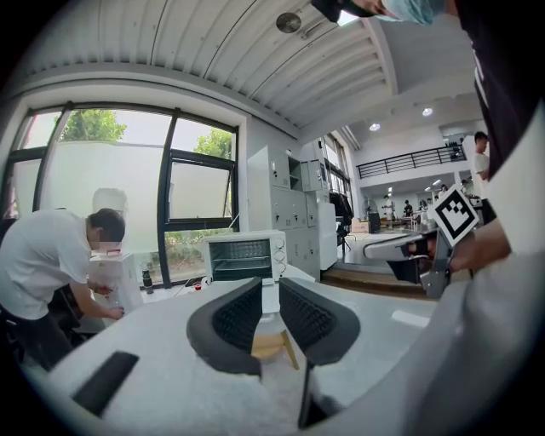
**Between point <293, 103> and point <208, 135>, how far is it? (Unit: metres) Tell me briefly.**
approx 1.47 metres

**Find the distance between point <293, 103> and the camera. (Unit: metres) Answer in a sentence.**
Point <293, 103> sits about 1.73 metres away.

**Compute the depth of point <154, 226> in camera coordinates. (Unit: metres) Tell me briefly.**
Estimated at 1.09 metres.

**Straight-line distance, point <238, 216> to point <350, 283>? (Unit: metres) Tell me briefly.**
Somewhere around 1.79 metres.

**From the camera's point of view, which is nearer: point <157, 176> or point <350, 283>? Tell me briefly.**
Should be point <157, 176>.

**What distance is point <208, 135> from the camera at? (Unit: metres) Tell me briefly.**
Close to 1.57 metres.

